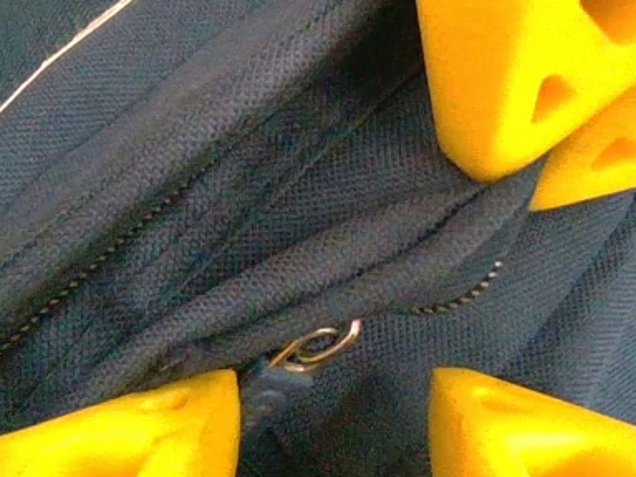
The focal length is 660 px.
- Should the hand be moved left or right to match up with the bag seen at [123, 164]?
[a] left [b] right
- [a] left
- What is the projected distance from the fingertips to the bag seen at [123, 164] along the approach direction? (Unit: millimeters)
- 12 millimeters
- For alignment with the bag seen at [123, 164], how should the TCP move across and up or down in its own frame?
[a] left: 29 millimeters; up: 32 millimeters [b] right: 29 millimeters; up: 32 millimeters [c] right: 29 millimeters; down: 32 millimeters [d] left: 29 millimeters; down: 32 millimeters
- [a] left: 29 millimeters; up: 32 millimeters
